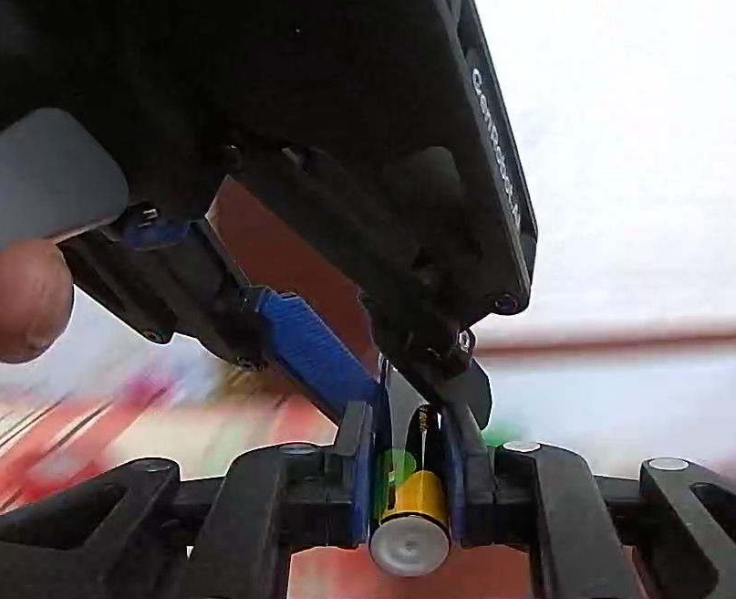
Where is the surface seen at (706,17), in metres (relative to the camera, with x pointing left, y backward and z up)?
(-0.309, -0.527, 0.256)

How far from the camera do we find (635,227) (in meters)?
0.553

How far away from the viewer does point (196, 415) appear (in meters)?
0.496

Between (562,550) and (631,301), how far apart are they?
0.540 metres

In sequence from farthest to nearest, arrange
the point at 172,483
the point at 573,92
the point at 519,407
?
the point at 573,92
the point at 519,407
the point at 172,483

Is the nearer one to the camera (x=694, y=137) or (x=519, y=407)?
(x=519, y=407)

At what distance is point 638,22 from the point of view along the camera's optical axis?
523 millimetres

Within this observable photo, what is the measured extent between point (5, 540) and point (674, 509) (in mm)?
80

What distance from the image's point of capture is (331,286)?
1.732 ft

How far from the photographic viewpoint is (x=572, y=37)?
0.516 metres

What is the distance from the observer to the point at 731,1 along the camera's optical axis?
0.523m

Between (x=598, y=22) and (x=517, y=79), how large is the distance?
3.78 inches

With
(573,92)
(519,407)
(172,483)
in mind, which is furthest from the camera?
(573,92)

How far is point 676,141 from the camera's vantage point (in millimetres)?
547

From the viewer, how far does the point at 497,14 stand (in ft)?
1.659

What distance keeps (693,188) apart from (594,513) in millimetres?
564

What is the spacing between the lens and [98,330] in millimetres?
528

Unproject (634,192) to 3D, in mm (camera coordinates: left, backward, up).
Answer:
(-229, -548, 91)

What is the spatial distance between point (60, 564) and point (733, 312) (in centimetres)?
63.2

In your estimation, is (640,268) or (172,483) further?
(640,268)

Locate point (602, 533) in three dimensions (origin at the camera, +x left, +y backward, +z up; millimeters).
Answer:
(-26, -70, -27)

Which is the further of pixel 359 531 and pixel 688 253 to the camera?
pixel 688 253

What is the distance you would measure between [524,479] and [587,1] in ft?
1.740
